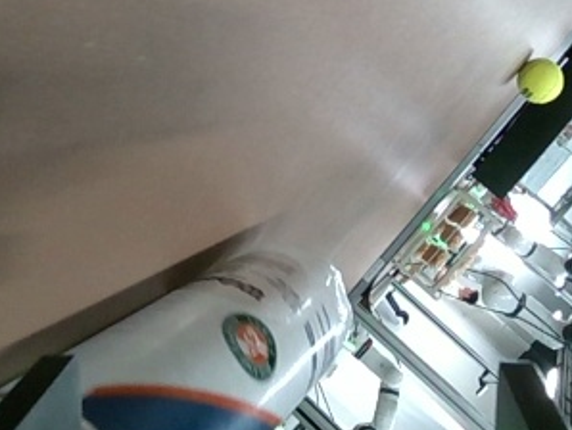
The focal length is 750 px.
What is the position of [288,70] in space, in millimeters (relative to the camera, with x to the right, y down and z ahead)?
(1, -50, 251)

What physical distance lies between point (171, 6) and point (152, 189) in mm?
82

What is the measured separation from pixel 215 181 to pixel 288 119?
0.129 feet

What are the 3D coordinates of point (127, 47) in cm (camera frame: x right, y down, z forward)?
(-3.4, -3.6, 15.9)

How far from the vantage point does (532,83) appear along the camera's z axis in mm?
1062

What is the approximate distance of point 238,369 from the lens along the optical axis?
284 millimetres

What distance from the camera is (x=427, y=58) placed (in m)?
0.431

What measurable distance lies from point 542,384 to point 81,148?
113mm

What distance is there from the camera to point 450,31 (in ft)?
1.398

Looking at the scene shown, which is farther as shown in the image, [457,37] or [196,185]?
[457,37]

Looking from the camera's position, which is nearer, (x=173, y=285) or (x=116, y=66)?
(x=116, y=66)

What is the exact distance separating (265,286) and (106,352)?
8.7 cm

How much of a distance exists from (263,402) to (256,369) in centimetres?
1.3

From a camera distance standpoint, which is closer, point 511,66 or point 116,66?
point 116,66

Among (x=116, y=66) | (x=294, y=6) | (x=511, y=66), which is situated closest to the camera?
(x=116, y=66)

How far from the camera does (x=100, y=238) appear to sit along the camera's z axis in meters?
0.229

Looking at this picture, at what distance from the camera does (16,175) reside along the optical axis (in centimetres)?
16.3

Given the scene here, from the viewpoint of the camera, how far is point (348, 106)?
35.8 centimetres

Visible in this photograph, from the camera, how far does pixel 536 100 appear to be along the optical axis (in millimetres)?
1078

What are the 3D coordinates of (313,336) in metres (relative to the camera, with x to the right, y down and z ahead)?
(0.013, 0.053, 0.339)

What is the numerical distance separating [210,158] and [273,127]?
1.62 inches

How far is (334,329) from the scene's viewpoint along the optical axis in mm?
366

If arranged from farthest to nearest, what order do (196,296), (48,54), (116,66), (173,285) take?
(173,285), (196,296), (116,66), (48,54)
